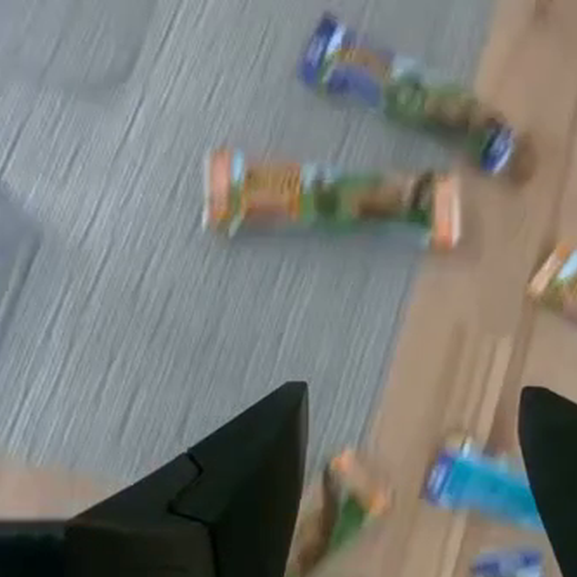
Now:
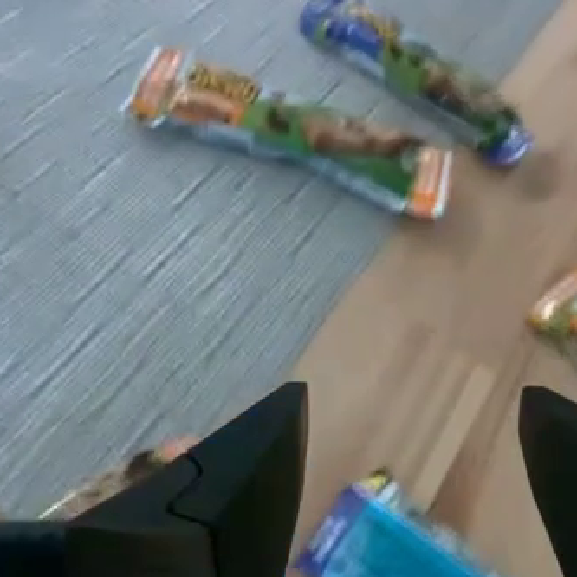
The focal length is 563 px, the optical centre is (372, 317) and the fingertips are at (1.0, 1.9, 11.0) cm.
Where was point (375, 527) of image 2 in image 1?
[465, 467]
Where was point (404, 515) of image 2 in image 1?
[481, 455]
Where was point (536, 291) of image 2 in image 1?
[530, 270]
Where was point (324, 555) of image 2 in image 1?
[439, 487]
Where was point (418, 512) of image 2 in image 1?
[484, 448]
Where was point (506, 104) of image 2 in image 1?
[490, 114]
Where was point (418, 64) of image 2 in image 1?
[414, 102]
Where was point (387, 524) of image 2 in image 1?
[471, 464]
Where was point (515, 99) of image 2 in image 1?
[491, 89]
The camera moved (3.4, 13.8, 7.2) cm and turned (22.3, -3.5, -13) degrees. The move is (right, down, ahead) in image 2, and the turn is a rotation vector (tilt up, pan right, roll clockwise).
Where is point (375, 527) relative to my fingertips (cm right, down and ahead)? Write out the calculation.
Same point in image 1: (465, 467)
Lens distortion: small
With the camera's turn undone = (465, 467) rotated by (-22.3, 3.5, 13) degrees = (452, 774)
Parallax in y = 774 - 527 = 247 px
Pixels from centre = 774 - 317 = 457 px
Depth = (focal length × move down - pixels from centre × move ahead) / parallax = (563 × 13.8 - 457 × 7.2) / 247 = (7769.4 - 3290.4) / 247 = 4479 / 247 = 18.1 cm
Right of the camera = (x - centre x) × depth / focal length = (375 - 372) × 18.1 / 563 = 0.1 cm
Down from the camera = (y - centre y) × depth / focal length = (527 - 317) × 18.1 / 563 = 6.8 cm
Offset = (right, down, depth) - fingertips = (0.1, 6.8, 18.1) - (1.0, 1.9, 11.0) = (-0.9, 4.9, 7.1) cm
Between the fingers? no
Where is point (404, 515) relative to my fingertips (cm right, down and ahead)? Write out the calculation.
Same point in image 1: (481, 455)
Lens distortion: small
With the camera's turn undone = (481, 455) rotated by (-22.3, 3.5, 13) degrees = (474, 762)
Parallax in y = 762 - 515 = 247 px
Pixels from centre = 762 - 317 = 445 px
Depth = (focal length × move down - pixels from centre × move ahead) / parallax = (563 × 13.8 - 445 × 7.2) / 247 = (7769.4 - 3204) / 247 = 4565.4 / 247 = 18.5 cm
Right of the camera = (x - centre x) × depth / focal length = (404 - 372) × 18.5 / 563 = 1.1 cm
Down from the camera = (y - centre y) × depth / focal length = (515 - 317) × 18.5 / 563 = 6.5 cm
Offset = (right, down, depth) - fingertips = (1.1, 6.5, 18.5) - (1.0, 1.9, 11.0) = (0.1, 4.6, 7.5) cm
Between the fingers? no
